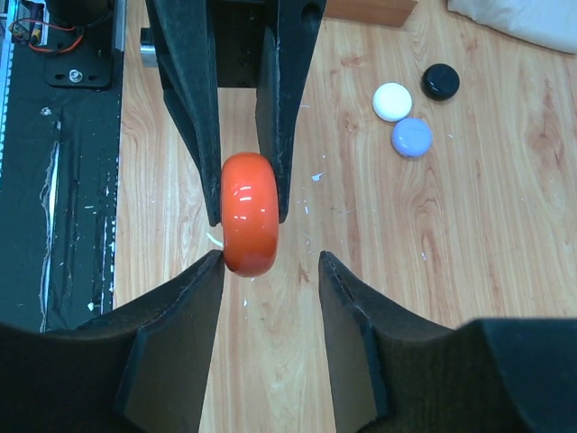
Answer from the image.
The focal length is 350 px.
[request] Estimate the extra distance from the camera to the surface at column 52, row 136 compared with the surface at column 141, row 390.
[reply] Approx. 31.8 centimeters.
[request] Let me know the depth of the surface at column 525, row 248.
[reply] Approx. 44.2 centimeters.
[request] If you measured straight from the surface at column 315, row 223 to the surface at column 52, row 136 with a ruler, what would you get?
[reply] Approx. 30.7 centimeters.
[request] Now find how far the surface at column 80, row 316 is from the surface at column 362, row 44.
[reply] Approx. 46.7 centimeters.
[request] Estimate depth: the surface at column 315, row 223.
[reply] Approx. 40.9 centimeters.
[request] Which of these two is further from the camera: the surface at column 362, row 44, the surface at column 80, row 316?
[reply] The surface at column 362, row 44.
[request] Tell me the distance between the surface at column 37, row 167 and the surface at column 525, row 248.
[reply] Approx. 58.4 centimeters.
[request] What depth would a depth sensor at the camera report for the surface at column 37, row 167?
[reply] Approx. 37.4 centimeters.
